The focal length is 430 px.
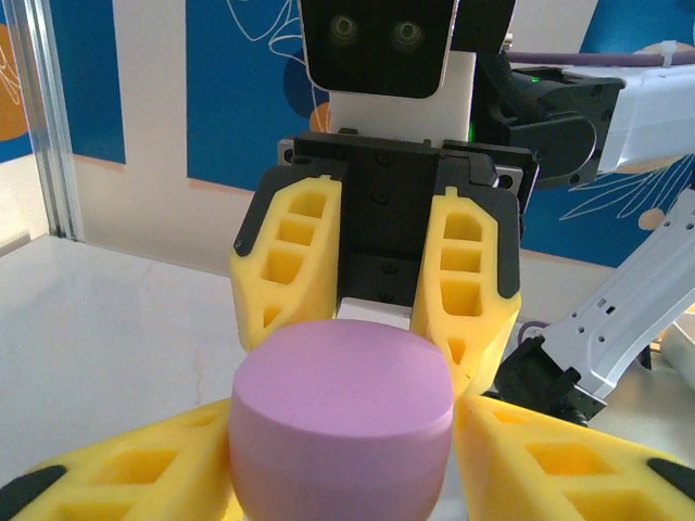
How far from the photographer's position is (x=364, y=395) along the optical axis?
0.068m

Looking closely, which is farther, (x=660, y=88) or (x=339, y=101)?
(x=660, y=88)

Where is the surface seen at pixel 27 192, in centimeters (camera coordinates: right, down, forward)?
(-53.9, -11.0, 71.0)

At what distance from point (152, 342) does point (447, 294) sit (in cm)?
52.3

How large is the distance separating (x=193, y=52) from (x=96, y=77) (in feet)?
0.576

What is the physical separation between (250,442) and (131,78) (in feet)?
2.445

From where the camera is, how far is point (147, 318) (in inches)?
22.93

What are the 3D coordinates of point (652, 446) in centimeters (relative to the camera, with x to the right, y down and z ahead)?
(37.7, 23.4, 52.5)

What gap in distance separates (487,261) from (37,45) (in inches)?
31.42

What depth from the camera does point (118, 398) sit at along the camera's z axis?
45.9 cm

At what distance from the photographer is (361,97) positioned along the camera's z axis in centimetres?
15.1

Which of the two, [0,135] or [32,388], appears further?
[0,135]

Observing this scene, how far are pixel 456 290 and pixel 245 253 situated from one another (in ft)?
0.188

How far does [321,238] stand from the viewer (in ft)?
0.392

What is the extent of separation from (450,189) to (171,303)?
0.576 m

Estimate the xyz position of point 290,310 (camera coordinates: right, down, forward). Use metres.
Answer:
(-0.014, 0.013, 0.105)

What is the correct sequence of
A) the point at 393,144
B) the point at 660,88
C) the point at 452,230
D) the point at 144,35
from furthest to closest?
the point at 144,35, the point at 660,88, the point at 393,144, the point at 452,230

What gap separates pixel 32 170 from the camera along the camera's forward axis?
0.711m

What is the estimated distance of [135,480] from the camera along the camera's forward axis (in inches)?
2.68

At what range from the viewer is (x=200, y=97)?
658mm

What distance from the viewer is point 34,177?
71.9 centimetres

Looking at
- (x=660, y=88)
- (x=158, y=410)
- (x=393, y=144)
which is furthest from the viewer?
(x=158, y=410)

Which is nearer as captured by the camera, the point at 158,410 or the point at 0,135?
the point at 158,410
